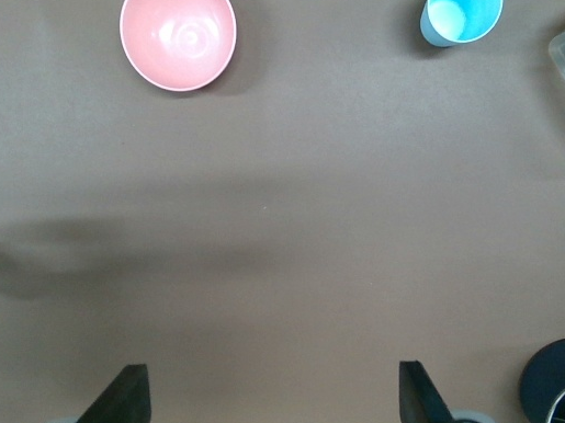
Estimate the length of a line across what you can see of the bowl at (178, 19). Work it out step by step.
True size ≈ 13.4 cm
Opposite edges: (120, 27), (236, 27)
Apparent size = 236 - 120 = 116 px
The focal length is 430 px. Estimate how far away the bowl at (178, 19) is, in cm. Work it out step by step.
Distance = focal length * true size / apparent size = 430 * 13.4 / 116 = 49.7 cm
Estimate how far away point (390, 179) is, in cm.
55.2
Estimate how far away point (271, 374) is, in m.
0.615
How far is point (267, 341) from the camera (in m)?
0.605
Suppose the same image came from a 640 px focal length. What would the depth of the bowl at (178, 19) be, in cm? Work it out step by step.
Distance = focal length * true size / apparent size = 640 * 13.4 / 116 = 73.9 cm
